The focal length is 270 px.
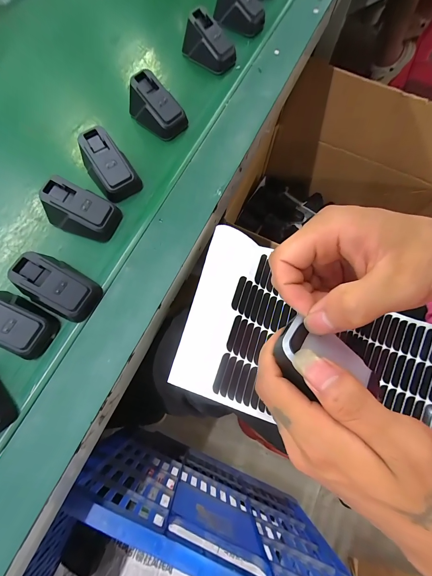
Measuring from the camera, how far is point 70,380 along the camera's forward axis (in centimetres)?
23.8

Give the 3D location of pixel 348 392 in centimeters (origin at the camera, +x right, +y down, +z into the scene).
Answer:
(6.7, 5.3, 13.3)

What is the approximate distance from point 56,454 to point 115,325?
0.113 metres

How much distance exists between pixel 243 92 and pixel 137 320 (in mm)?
304

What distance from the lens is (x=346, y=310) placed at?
0.141m

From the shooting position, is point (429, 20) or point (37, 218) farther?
point (429, 20)

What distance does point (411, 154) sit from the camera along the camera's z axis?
64.5 cm

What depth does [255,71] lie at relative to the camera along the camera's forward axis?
345 millimetres

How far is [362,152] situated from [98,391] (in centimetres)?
82.4

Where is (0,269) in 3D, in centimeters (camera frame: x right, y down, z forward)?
(-21.7, -1.8, 26.8)

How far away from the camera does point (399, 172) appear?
0.712 meters

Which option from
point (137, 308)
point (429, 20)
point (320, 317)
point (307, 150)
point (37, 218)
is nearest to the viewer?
point (320, 317)

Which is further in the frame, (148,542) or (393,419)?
(148,542)

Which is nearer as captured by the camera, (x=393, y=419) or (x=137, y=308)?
(x=393, y=419)

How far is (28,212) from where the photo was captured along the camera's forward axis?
29.0 cm

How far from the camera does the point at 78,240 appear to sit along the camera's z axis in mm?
279

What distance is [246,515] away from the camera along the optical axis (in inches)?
17.42

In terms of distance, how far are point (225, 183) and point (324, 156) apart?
2.047 ft

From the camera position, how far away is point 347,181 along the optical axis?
2.684 feet

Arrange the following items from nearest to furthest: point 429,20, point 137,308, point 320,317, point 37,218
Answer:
1. point 320,317
2. point 137,308
3. point 37,218
4. point 429,20

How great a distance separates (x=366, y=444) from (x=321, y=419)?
0.022 metres

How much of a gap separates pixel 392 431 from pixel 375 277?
0.248 feet

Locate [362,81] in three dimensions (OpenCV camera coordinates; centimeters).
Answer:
(31.2, -43.9, 56.5)
